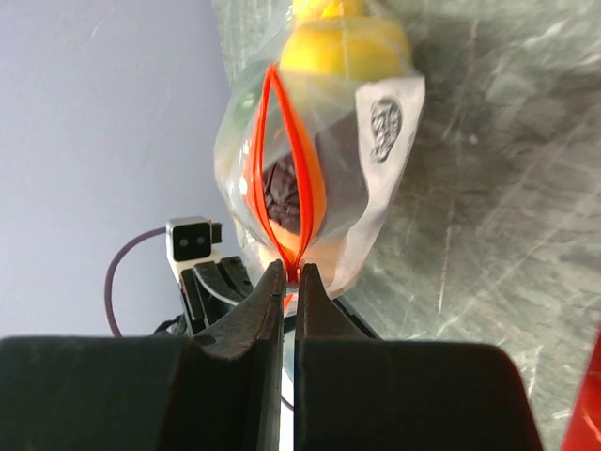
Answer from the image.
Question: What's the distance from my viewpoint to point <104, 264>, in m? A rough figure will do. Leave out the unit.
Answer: 0.69

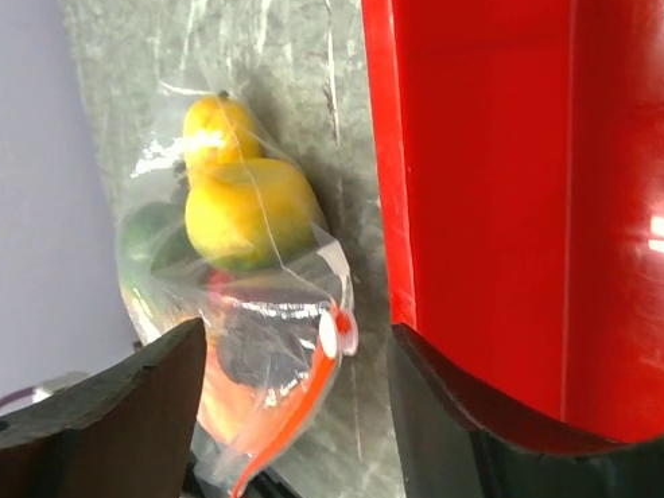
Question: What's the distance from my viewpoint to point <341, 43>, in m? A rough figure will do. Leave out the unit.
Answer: 0.27

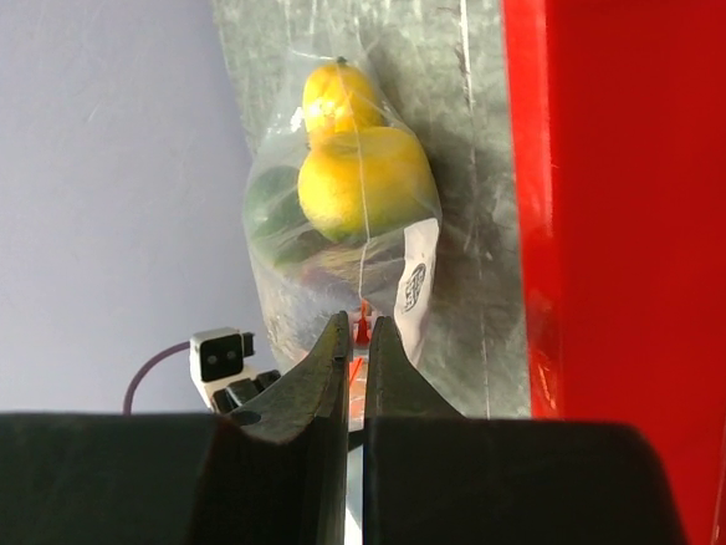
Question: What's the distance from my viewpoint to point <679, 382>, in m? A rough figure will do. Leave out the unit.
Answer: 0.15

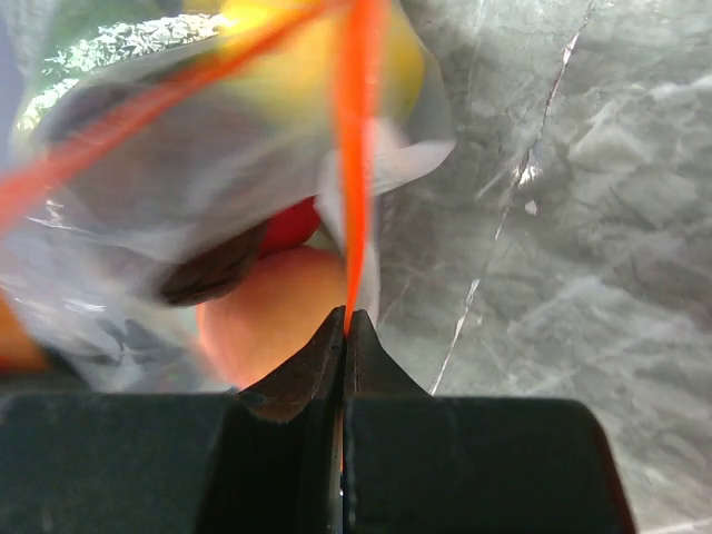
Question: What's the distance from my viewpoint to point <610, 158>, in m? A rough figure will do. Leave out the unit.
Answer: 0.15

